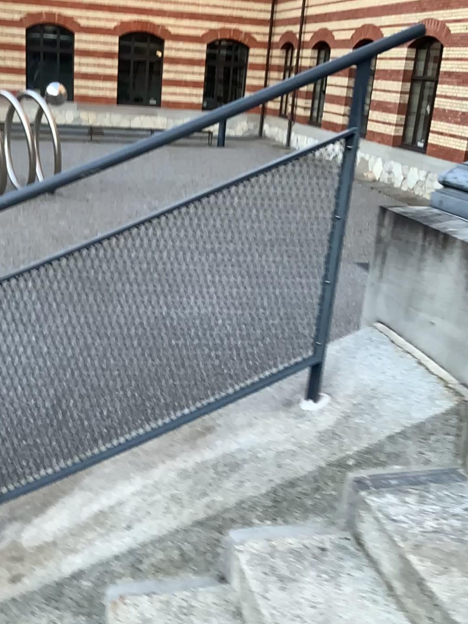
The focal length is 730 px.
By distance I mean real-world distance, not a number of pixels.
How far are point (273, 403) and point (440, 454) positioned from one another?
21.3 inches

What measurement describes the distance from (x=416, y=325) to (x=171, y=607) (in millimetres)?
1102

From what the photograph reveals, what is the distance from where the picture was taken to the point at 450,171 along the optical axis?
2.35m

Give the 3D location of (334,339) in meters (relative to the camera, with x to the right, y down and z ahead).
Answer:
(0.33, 0.09, 2.42)

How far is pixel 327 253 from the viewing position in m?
2.05

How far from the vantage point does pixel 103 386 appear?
6.58 feet

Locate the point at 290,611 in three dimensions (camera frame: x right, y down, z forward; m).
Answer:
(0.13, 0.68, 1.67)

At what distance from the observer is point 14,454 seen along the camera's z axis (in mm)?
2041

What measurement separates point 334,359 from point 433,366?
30cm

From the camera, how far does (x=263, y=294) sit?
204 cm

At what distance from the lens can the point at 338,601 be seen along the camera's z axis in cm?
170

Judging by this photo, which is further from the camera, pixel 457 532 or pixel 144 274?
pixel 144 274

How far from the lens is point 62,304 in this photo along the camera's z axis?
1.91 metres

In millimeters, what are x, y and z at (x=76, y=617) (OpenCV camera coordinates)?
(-408, 789, 1875)

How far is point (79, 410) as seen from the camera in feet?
6.59

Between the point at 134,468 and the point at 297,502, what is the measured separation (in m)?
0.53

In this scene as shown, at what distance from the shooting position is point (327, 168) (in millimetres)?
1956

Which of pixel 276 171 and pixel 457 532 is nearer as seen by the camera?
pixel 457 532

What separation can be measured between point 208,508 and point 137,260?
69 cm

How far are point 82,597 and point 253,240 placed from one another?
1.04m
